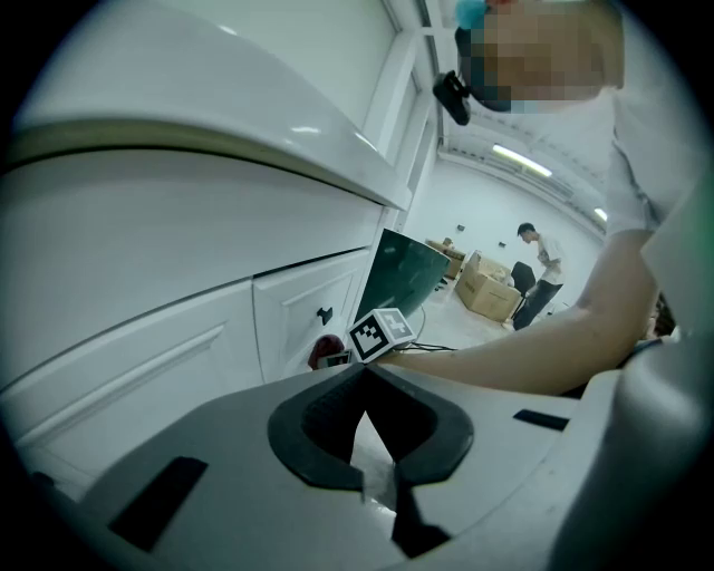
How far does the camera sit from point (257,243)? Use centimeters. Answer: Approximately 12.6 centimeters.
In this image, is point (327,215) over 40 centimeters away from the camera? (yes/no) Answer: No
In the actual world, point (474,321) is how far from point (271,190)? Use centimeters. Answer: ~212.0 centimeters
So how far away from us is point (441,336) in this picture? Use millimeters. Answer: The depth is 1287 millimeters.
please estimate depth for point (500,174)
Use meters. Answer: 2.763 meters or so.
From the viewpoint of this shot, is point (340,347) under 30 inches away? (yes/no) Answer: Yes
